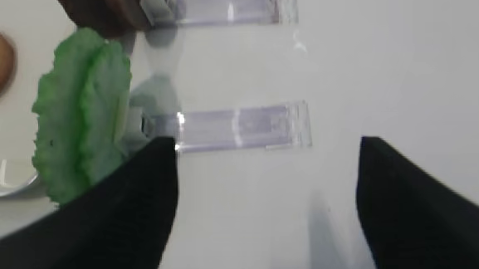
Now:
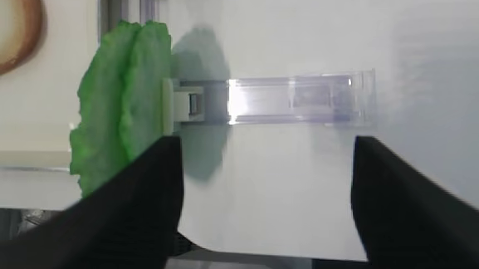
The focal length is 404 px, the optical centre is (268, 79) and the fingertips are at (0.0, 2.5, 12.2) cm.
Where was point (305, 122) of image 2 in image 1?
[247, 148]
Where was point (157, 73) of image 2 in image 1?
[117, 84]
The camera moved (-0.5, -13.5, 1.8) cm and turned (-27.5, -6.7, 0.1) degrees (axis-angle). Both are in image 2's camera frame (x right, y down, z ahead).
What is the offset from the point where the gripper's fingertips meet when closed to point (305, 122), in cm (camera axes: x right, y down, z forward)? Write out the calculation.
Same point in image 1: (247, 148)
Lens distortion: small
Without the rotation = (247, 148) rotated by (27.5, 6.7, -0.1) degrees = (295, -51)
Shift in y = -51 - 122 = -173 px
Pixels from centre = -51 - 79 = -130 px
Depth = (focal length * move down - pixels from centre * move ahead) / shift = (404 * (-13.5) - (-130) * 1.8) / (-173) = (-5454 - (-234)) / (-173) = -5220 / (-173) = 30.2 cm
Right of the camera = (x - centre x) * depth / focal length = (305 - 268) * 30.2 / 404 = 2.8 cm
Down from the camera = (y - centre y) * depth / focal length = (122 - 79) * 30.2 / 404 = 3.2 cm
From the fingertips = (right, down, depth) - fingertips = (2.8, 3.2, 30.2) - (0.0, 2.5, 12.2) = (2.8, 0.7, 18.0) cm
Would closing now pinch that exact spot? no
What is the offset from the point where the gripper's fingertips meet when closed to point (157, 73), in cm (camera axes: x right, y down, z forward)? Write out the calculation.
Same point in image 1: (117, 84)
Lens distortion: small
Without the rotation = (117, 84) rotated by (27.5, 6.7, -0.1) degrees = (155, -121)
Shift in y = -121 - 73 = -194 px
Pixels from centre = -121 - 79 = -200 px
Depth = (focal length * move down - pixels from centre * move ahead) / shift = (404 * (-13.5) - (-200) * 1.8) / (-194) = (-5454 - (-360)) / (-194) = -5094 / (-194) = 26.3 cm
Right of the camera = (x - centre x) * depth / focal length = (157 - 268) * 26.3 / 404 = -7.2 cm
Down from the camera = (y - centre y) * depth / focal length = (73 - 79) * 26.3 / 404 = -0.4 cm
From the fingertips = (right, down, depth) - fingertips = (-7.2, -0.4, 26.3) - (0.0, 2.5, 12.2) = (-7.2, -2.9, 14.1) cm
Would closing now pinch that exact spot? no
